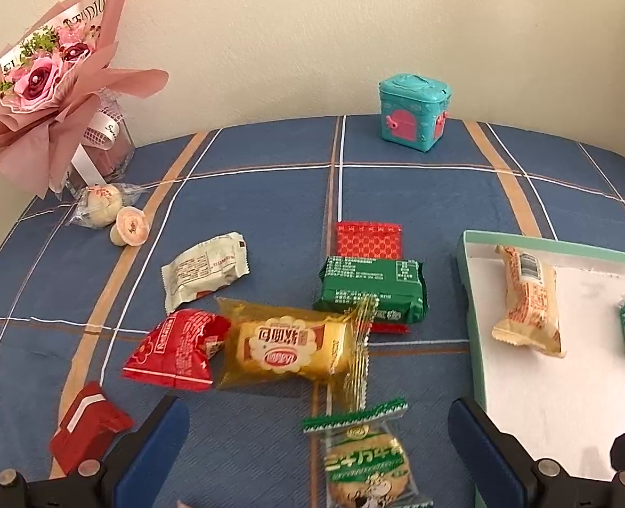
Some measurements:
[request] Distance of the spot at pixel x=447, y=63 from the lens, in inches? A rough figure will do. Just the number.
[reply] 17
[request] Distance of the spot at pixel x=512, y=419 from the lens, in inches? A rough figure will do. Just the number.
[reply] 7
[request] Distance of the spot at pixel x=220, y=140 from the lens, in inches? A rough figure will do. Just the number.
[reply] 19
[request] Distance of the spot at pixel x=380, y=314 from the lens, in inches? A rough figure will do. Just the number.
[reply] 9
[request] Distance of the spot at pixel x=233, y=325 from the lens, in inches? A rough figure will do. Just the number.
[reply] 8
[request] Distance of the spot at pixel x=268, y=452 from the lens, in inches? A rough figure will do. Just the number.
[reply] 7
